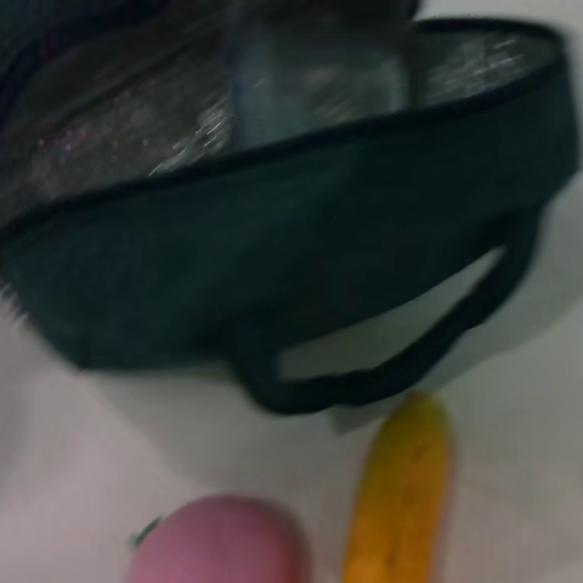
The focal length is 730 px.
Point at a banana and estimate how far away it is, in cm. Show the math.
Location: (400, 498)
Edge pixels: (359, 483), (445, 499)
Apparent span = √((445 - 359)² + (499 - 483)²) = 87 px
Physical span ≈ 3.6 cm
Distance = focal length · physical span / apparent span = 730 · 3.6 / 87 = 30.2 cm
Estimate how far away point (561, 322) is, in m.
0.358
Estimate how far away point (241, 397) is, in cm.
34.2
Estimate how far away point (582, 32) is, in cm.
47.6
